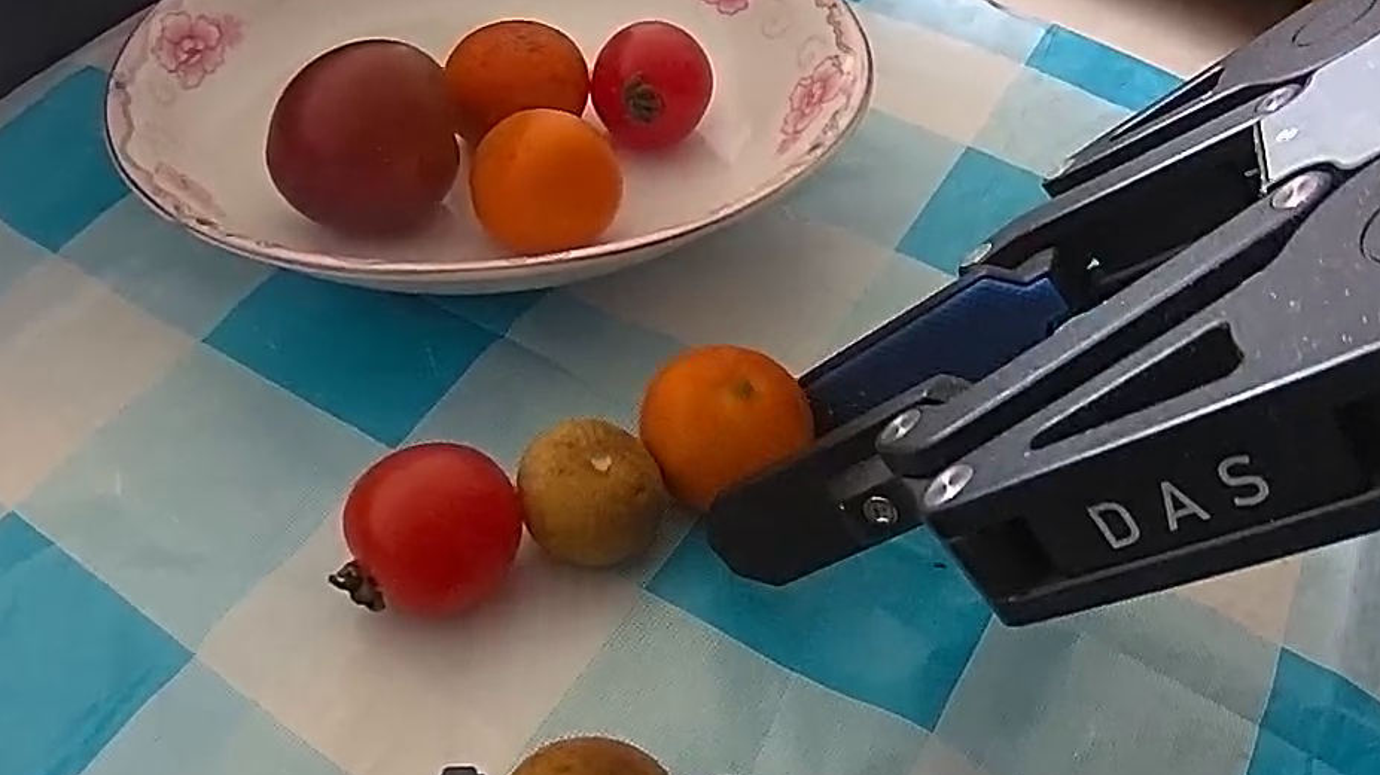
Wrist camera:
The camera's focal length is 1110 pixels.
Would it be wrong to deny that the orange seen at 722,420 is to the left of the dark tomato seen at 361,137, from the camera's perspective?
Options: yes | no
no
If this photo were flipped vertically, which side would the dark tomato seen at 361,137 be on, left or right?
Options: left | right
left
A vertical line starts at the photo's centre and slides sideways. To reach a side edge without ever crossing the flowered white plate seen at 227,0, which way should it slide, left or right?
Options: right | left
right
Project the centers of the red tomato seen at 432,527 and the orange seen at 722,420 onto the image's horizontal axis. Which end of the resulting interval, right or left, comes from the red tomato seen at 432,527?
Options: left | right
left
